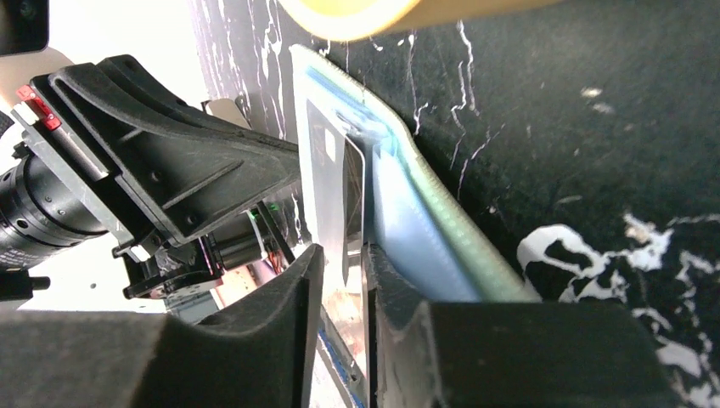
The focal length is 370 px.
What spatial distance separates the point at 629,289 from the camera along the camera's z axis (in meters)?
0.07

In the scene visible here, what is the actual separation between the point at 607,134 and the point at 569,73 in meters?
0.01

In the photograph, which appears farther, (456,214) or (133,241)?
(133,241)

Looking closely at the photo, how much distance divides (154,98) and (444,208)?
174 millimetres

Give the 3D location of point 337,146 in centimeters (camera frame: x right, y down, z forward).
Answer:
(-0.9, -2.3, 13.7)

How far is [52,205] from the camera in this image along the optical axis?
0.20 metres

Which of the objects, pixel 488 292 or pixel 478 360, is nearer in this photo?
pixel 478 360

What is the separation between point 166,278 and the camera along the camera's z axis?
1.223 ft

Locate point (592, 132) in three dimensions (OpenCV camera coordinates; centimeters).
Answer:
(4.3, -1.4, 6.7)

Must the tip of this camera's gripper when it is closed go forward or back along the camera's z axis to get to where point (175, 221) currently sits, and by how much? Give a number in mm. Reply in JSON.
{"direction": "forward", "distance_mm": 50}

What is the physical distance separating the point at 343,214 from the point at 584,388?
12.6cm

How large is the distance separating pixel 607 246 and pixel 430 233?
0.150 ft

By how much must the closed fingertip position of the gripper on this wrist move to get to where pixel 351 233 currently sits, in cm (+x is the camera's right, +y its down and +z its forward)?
(0.4, -0.7, 0.2)

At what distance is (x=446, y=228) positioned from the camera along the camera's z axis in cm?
10.4

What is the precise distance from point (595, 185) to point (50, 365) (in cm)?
8.3

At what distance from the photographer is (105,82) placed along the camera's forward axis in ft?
0.60

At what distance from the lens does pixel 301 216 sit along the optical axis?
0.28 meters

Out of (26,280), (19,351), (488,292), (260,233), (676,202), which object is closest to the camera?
(19,351)

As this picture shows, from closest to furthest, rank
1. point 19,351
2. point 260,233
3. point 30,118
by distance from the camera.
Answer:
point 19,351
point 30,118
point 260,233

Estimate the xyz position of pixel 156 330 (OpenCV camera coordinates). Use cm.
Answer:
(-2.0, 1.2, 3.7)

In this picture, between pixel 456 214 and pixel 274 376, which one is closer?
pixel 274 376

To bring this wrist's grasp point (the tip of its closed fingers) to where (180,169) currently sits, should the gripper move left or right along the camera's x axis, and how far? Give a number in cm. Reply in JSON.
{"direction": "left", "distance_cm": 8.9}

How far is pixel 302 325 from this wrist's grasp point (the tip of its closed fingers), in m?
0.05

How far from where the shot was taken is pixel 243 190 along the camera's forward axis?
205mm

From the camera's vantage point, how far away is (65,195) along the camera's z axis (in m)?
0.20

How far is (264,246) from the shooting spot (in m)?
0.43

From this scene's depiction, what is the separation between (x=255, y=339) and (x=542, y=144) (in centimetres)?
6.8
